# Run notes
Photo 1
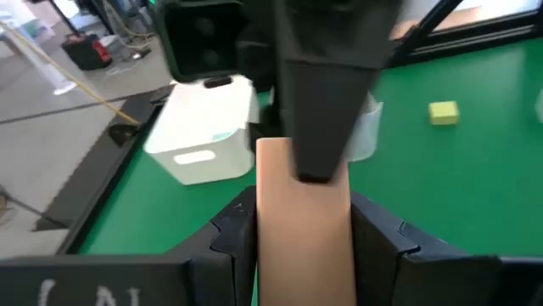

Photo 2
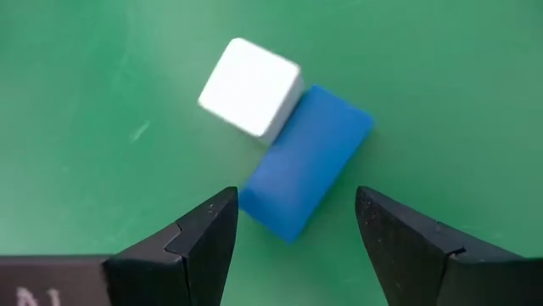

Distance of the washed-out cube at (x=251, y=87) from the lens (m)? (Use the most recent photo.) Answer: 0.10 m
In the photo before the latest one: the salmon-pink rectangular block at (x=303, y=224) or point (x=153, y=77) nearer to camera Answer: the salmon-pink rectangular block at (x=303, y=224)
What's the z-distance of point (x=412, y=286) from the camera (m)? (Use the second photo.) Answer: 0.07 m
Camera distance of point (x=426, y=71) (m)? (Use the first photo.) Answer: 0.46 m
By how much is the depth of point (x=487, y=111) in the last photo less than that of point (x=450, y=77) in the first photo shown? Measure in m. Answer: 0.32 m
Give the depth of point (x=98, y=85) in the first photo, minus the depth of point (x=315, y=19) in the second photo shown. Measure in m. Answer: 3.13 m
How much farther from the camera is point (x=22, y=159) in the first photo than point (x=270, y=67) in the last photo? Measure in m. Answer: 2.42 m
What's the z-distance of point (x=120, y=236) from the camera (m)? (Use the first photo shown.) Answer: 0.39 m
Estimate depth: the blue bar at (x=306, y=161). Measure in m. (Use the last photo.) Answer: 0.11 m
